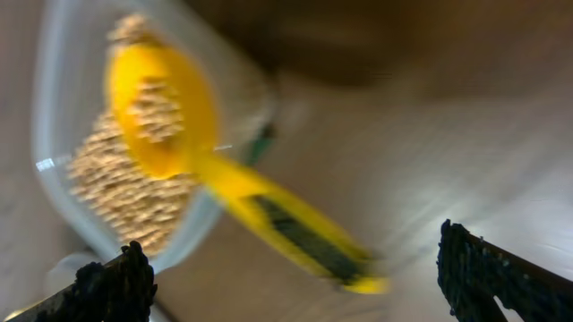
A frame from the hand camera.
how far left or right do the fingers have to go to be in line with the yellow scoop
=> Looks like 0.3 cm right.
How deep is the yellow scoop relative to the fingertips, in the gripper's pointing direction?
=> Looks like 1.4 cm.
